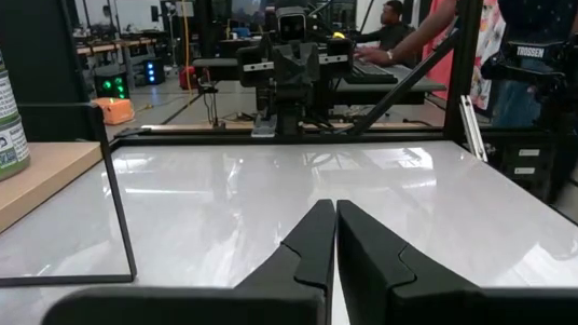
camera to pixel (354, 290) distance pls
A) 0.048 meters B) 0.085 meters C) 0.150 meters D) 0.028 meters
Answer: B
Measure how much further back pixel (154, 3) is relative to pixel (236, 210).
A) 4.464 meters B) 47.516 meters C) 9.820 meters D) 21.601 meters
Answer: A
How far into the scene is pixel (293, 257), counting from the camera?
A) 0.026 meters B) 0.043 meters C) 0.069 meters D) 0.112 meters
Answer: C
